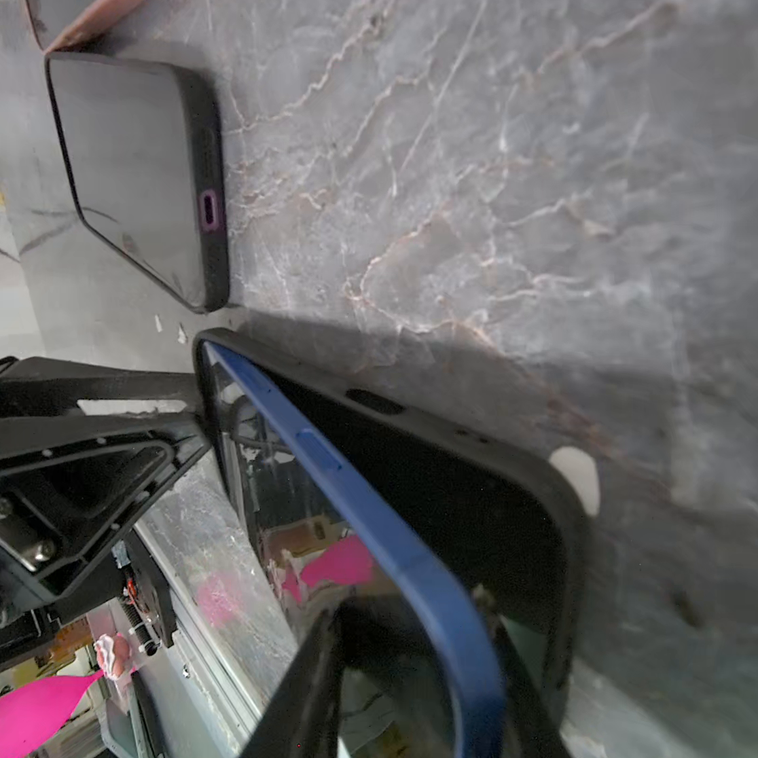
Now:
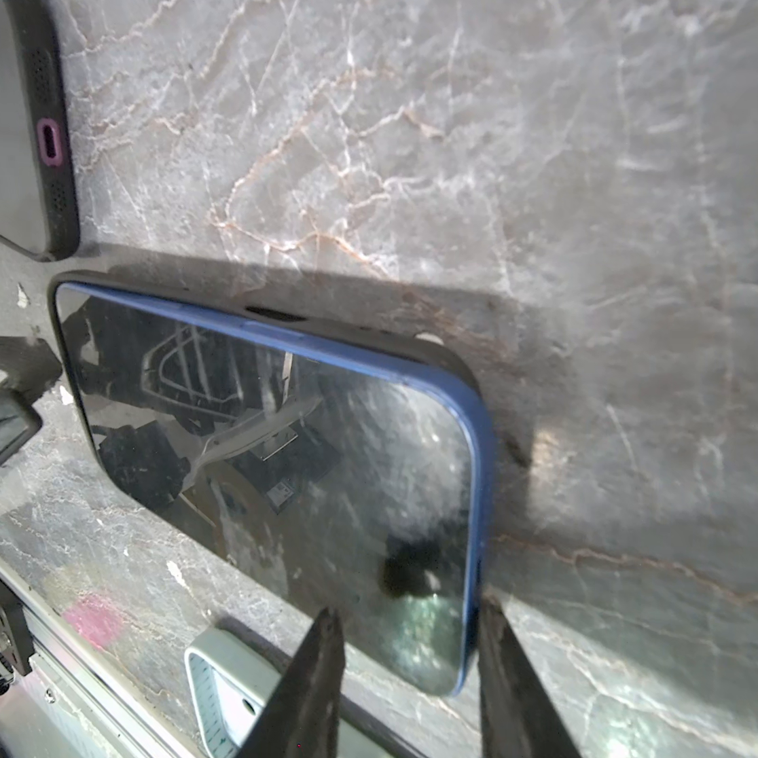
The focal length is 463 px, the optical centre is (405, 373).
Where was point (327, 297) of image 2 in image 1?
[459, 387]
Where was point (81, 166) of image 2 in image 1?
[233, 229]
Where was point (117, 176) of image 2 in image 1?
[263, 242]
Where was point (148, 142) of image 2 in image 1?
[292, 214]
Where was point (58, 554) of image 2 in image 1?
[198, 555]
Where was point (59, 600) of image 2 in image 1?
[198, 593]
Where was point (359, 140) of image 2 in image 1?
[507, 231]
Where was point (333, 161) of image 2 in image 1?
[475, 249]
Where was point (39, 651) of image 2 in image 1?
[179, 629]
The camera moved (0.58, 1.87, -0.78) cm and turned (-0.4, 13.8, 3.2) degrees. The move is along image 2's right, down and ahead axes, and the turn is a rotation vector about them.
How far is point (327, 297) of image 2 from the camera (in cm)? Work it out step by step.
Same point in image 1: (459, 387)
Lens distortion: small
With the camera's turn undone = (459, 387) rotated by (0.4, -13.8, -3.2) degrees = (348, 384)
Shift in y = 384 - 297 = 87 px
Pixels from centre = 384 - 373 = 11 px
Depth = (focal length × move down - pixels from centre × move ahead) / shift = (463 × 1.87 - 11 × (-0.78)) / 87 = (865.81 - (-8.58)) / 87 = 874.39 / 87 = 10.1 cm
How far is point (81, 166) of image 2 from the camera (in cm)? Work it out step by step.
Same point in image 1: (233, 229)
Lens distortion: small, but non-square pixels can throw off triangulation
Estimated depth ≈ 14.2 cm
